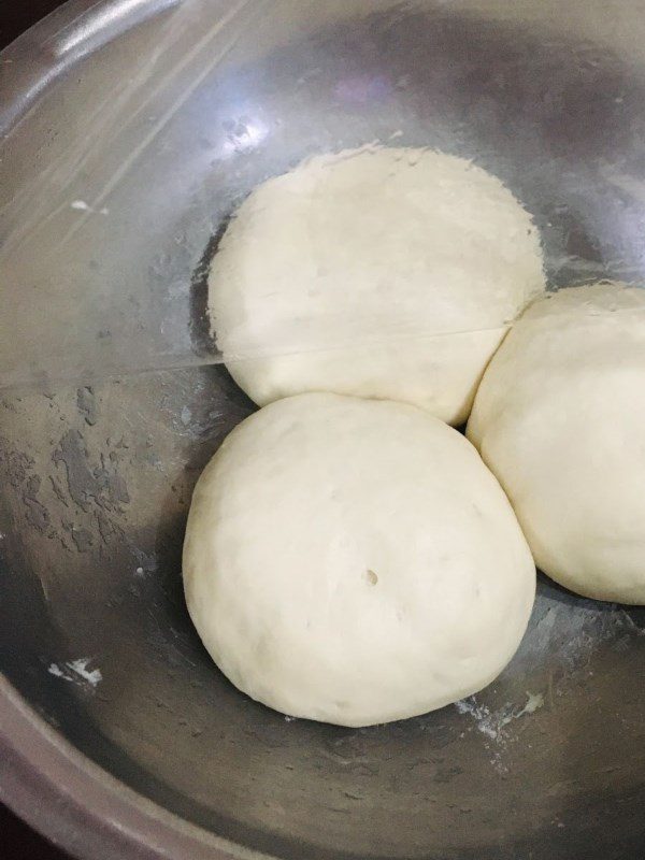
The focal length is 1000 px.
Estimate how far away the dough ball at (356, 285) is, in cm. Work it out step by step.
Edge pixels: (206, 281), (544, 281)
Real span: about 10.5 cm
Apparent span = 544 - 206 = 338 px
Distance from the camera = focal length * real span / apparent span = 1000 * 10.5 / 338 = 31.1 cm
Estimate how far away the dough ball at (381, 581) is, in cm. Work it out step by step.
Edge pixels: (182, 563), (534, 563)
Real span: about 9.9 cm
Apparent span = 534 - 182 = 352 px
Distance from the camera = focal length * real span / apparent span = 1000 * 9.9 / 352 = 28.1 cm
